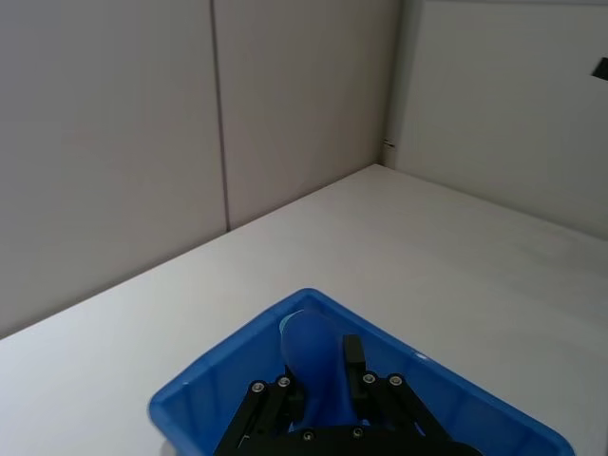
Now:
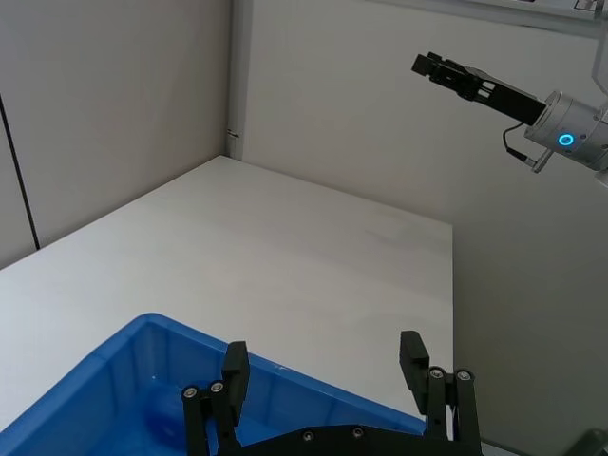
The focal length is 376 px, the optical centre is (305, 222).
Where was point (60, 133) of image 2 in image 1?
[253, 140]
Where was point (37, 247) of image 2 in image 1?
[228, 229]
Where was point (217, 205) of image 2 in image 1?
[369, 208]
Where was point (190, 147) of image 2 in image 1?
[350, 155]
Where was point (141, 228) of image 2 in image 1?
[304, 222]
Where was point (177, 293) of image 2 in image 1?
[329, 279]
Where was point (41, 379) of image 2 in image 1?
[228, 326]
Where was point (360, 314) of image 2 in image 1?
[505, 329]
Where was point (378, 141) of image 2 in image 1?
[547, 153]
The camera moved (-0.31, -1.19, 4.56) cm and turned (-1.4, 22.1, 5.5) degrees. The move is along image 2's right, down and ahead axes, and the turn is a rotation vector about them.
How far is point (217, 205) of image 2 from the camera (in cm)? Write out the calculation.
Same point in image 1: (369, 208)
Lens distortion: small
Corrected for the turn = (369, 208) rotated by (1.4, -22.1, -5.5) degrees = (220, 199)
Parallax in y = 199 − 205 = -6 px, too small to triangulate
Depth by eye ≈ 62.4 cm
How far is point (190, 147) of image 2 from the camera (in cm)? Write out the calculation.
Same point in image 1: (350, 155)
Lens distortion: small
Corrected for the turn = (350, 155) rotated by (1.4, -22.1, -5.5) degrees = (195, 146)
Parallax in x = 195 − 190 = 5 px, too small to triangulate
Depth by eye ≈ 70.0 cm
